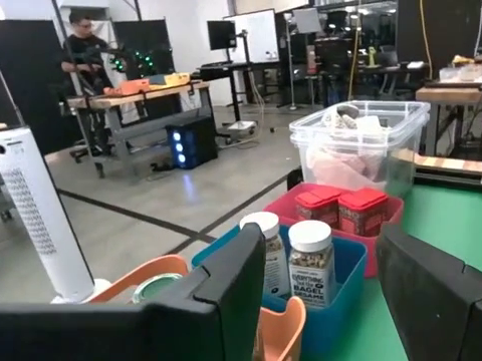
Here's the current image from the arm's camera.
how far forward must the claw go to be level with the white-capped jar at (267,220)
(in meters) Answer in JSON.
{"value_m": 0.249}
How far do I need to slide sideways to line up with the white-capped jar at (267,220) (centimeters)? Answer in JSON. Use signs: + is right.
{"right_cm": -3.7}
